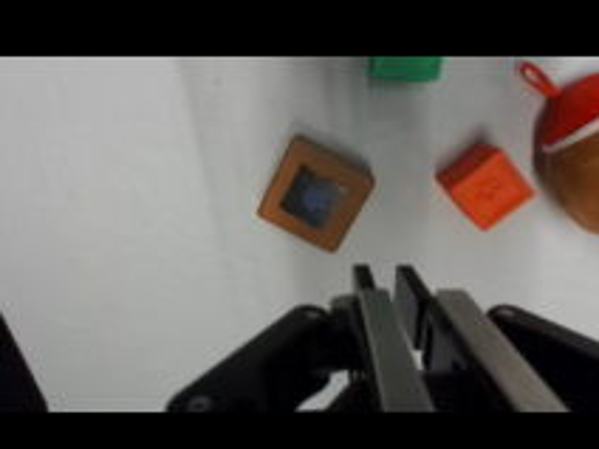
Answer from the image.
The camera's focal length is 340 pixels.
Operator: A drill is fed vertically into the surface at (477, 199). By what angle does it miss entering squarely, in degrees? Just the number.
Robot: 2
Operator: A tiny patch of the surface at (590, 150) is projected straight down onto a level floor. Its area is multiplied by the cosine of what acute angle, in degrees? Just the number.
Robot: 47
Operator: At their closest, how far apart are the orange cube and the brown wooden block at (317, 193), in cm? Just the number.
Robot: 6.3
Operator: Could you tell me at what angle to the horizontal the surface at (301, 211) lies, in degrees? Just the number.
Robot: 1
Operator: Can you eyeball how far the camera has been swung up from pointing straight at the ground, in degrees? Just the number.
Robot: 19
